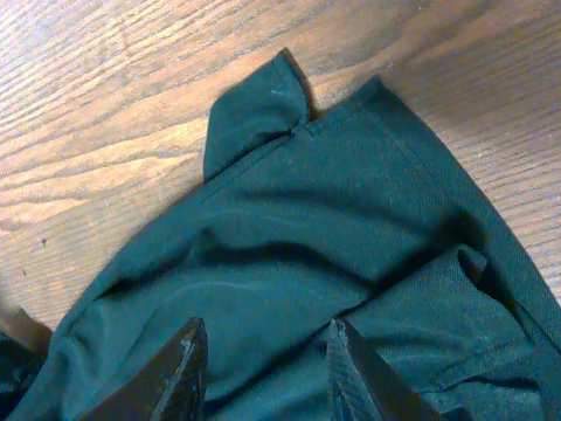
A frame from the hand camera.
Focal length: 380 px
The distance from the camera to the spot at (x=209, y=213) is 244 mm.
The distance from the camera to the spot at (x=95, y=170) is 279 mm.
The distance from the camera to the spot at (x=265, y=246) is 236 mm.
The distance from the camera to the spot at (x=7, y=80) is 303 mm.
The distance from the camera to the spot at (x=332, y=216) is 221 mm.
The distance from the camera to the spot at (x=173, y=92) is 252 mm.
